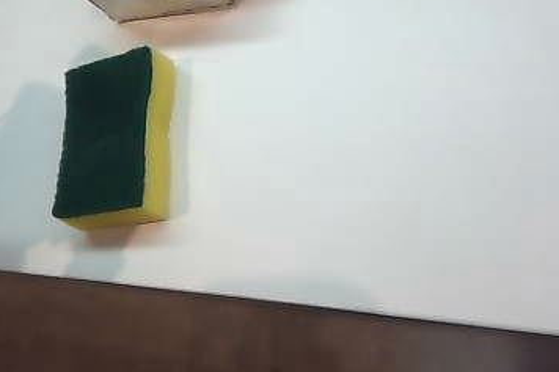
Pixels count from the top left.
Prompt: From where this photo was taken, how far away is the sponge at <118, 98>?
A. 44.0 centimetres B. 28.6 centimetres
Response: A.

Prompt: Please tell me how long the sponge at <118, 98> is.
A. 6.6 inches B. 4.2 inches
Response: B.

